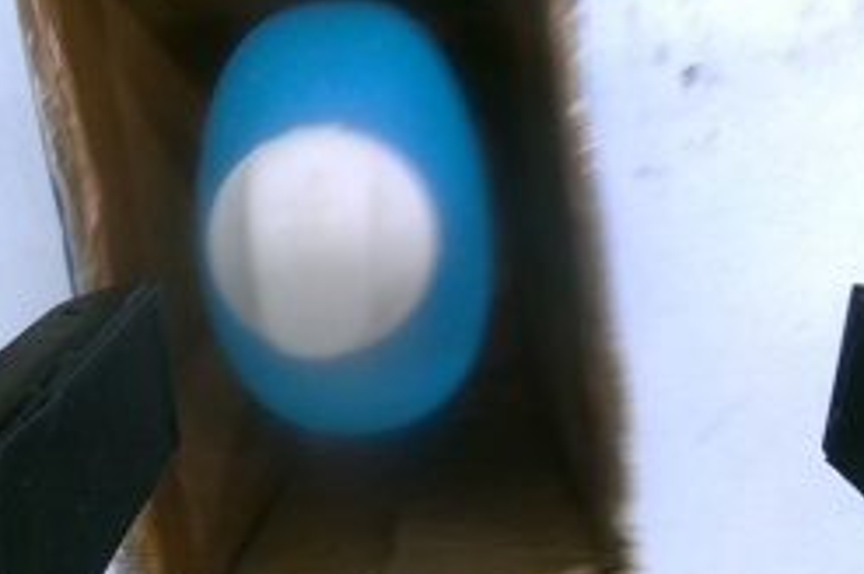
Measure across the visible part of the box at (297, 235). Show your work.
Physical size ≈ 9.7 cm
Endpoints: (78, 261), (592, 201)
Size in pixels = √((592 − 78)² + (261 − 201)²) = 517 px
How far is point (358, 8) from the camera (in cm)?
14.4
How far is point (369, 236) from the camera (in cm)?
10.4
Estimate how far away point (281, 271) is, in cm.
10.2
